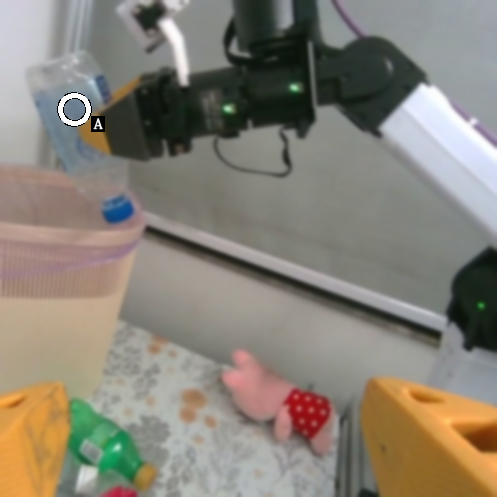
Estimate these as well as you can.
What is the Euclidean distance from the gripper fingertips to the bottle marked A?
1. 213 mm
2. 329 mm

2.

